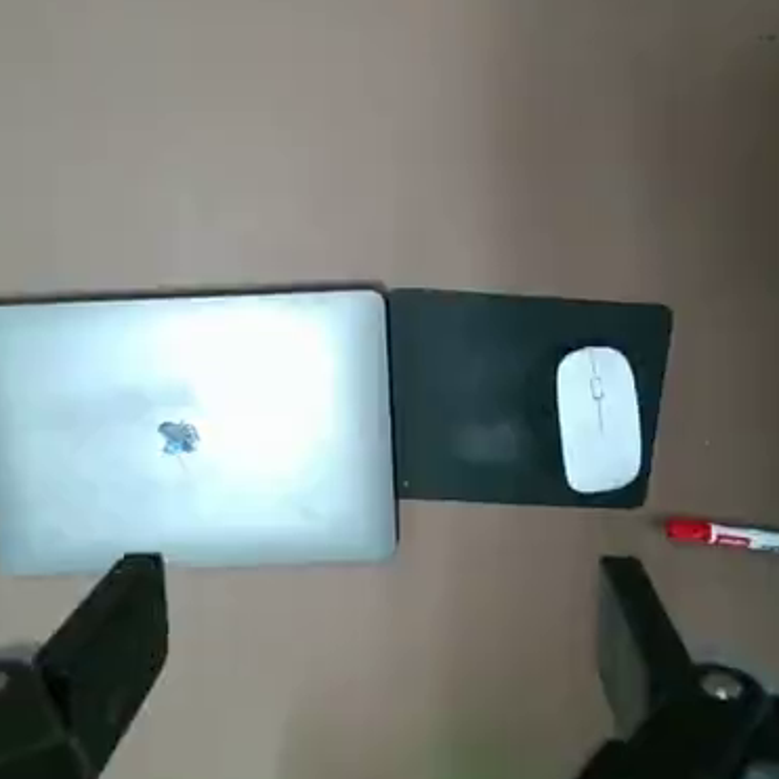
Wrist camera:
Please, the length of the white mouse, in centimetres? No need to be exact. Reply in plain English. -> That's around 11 cm.
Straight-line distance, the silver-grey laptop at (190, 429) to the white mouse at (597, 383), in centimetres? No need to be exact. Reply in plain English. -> I get 30 cm.
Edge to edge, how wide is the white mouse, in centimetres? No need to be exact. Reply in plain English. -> About 6 cm, judging by the image.
